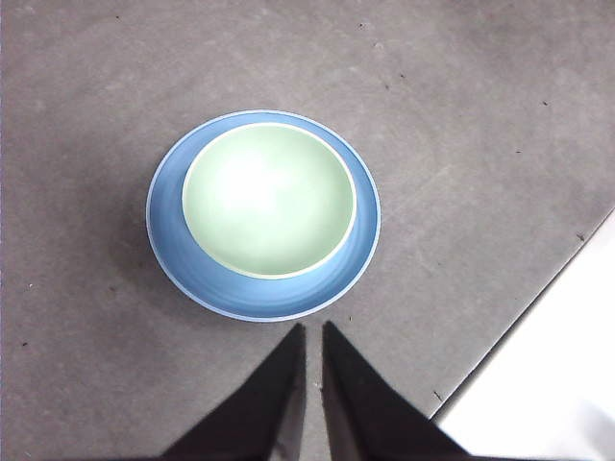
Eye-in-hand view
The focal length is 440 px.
the blue plate width across - 20.1 cm
the green bowl width, estimated - 14.0 cm
the blue plate range from camera - 36.3 cm
